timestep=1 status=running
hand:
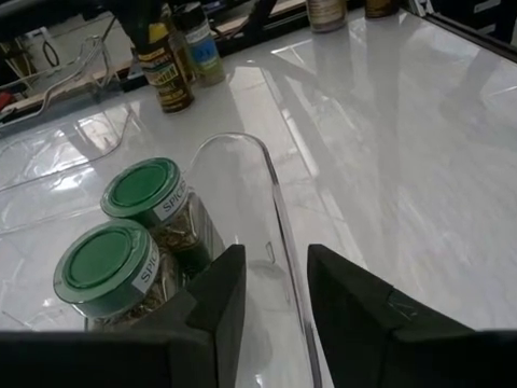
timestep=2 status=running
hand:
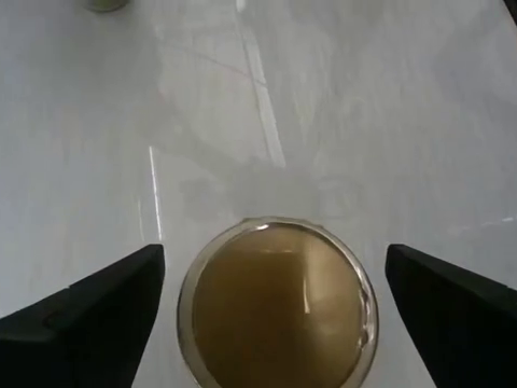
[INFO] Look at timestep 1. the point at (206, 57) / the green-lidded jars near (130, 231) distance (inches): 15.5
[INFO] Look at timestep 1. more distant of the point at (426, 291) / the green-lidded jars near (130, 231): point at (426, 291)
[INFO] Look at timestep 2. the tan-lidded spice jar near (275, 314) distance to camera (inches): 3.9
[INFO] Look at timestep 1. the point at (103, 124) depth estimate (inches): 20.5
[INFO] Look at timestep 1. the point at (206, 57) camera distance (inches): 19.3
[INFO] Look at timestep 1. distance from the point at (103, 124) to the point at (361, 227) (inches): 16.8
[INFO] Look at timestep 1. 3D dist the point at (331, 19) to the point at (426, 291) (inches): 17.6
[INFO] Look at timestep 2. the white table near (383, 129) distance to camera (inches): 9.5
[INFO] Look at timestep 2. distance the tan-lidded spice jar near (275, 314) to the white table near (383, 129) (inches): 7.2
